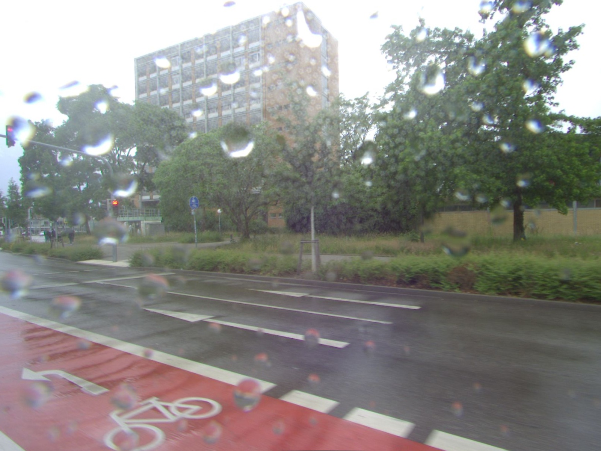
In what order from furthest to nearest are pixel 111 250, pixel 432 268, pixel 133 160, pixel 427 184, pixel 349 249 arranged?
pixel 133 160, pixel 111 250, pixel 349 249, pixel 427 184, pixel 432 268

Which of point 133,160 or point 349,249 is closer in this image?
point 349,249

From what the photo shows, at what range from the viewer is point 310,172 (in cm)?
1188

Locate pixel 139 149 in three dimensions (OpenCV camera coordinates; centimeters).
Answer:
(-2577, -1167, 6134)

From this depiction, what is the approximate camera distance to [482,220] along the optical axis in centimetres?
2642

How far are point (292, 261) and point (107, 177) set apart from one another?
4843 centimetres

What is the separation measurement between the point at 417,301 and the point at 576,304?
3.16 meters

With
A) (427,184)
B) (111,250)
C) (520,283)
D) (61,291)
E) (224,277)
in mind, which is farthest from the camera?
(111,250)

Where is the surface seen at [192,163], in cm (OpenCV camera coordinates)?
(-595, -332, 2103)

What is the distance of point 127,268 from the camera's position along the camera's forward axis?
16.6 m

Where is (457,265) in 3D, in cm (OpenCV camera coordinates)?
(384, 93, 877)

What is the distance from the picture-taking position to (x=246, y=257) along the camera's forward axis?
13.5 meters

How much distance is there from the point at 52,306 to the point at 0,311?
828mm

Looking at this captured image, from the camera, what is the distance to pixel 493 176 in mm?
15871

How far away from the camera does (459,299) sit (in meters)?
8.22

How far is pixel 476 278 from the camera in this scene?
336 inches

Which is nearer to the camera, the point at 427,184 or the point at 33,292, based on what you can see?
the point at 33,292

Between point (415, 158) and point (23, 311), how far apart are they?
471 inches

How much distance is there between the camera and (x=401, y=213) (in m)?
28.4

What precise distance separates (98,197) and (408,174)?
43.6 meters

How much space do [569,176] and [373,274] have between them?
35.4ft

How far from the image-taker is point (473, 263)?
9.00 metres

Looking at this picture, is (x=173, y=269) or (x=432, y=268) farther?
(x=173, y=269)
